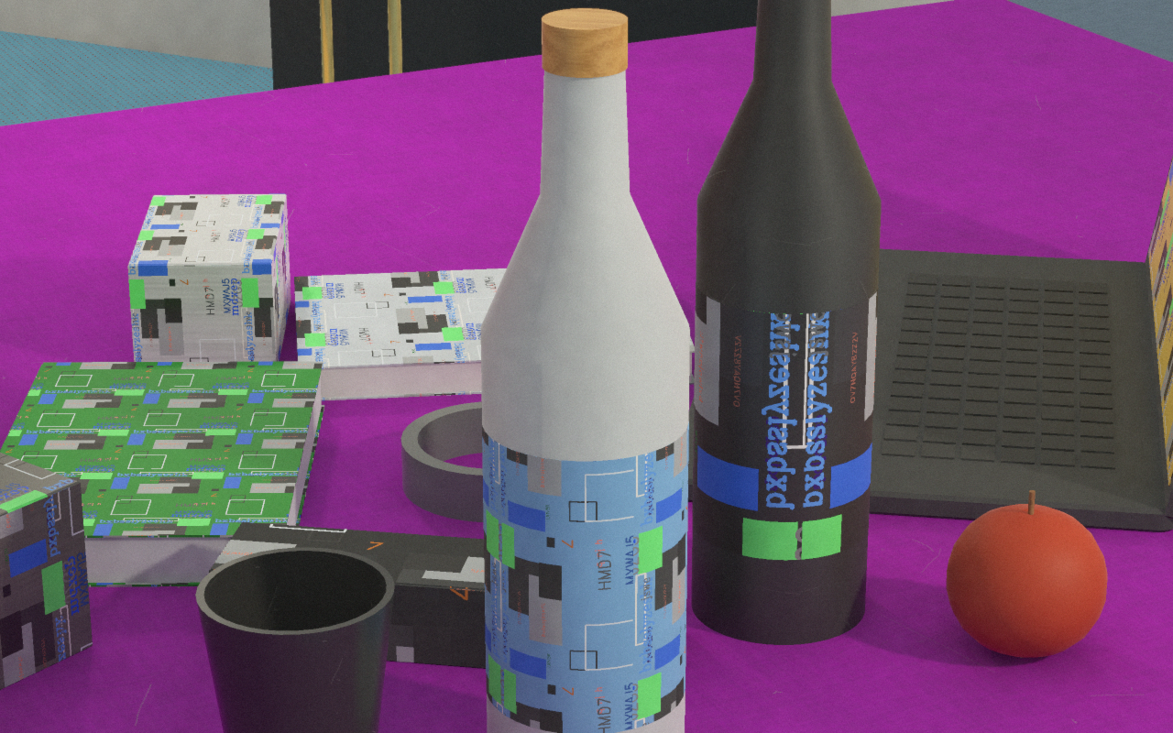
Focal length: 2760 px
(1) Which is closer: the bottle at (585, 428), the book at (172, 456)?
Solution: the bottle
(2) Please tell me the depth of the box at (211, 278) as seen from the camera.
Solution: 144 cm
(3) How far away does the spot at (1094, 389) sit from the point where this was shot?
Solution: 141 cm
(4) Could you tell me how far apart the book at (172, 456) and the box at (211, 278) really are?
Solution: 17 cm
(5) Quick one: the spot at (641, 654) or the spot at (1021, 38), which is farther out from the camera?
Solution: the spot at (1021, 38)
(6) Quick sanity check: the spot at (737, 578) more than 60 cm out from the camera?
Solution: yes
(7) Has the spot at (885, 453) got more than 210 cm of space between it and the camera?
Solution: no
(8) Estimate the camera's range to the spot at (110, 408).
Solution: 135 cm
